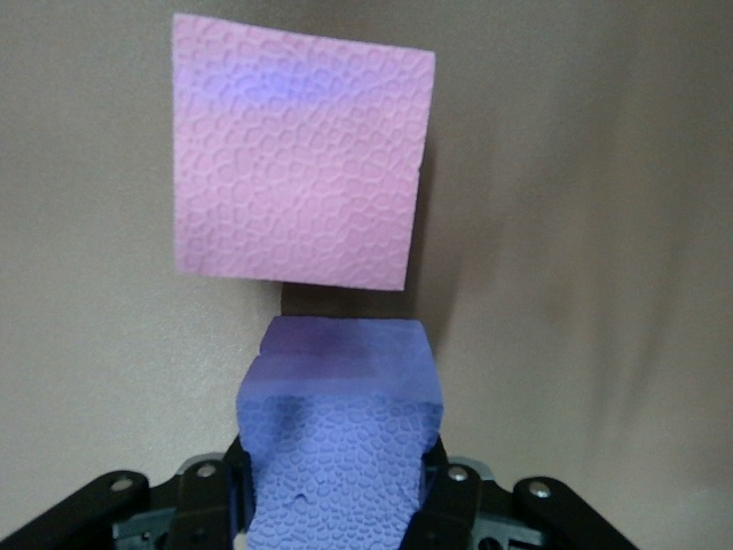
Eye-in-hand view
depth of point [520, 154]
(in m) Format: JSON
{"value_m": 0.174}
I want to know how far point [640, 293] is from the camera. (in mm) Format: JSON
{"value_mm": 199}
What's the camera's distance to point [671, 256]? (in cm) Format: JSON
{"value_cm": 19.5}
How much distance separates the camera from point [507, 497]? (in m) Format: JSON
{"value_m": 0.112}
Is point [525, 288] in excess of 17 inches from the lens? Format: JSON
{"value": false}
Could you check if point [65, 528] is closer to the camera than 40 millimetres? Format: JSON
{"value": false}
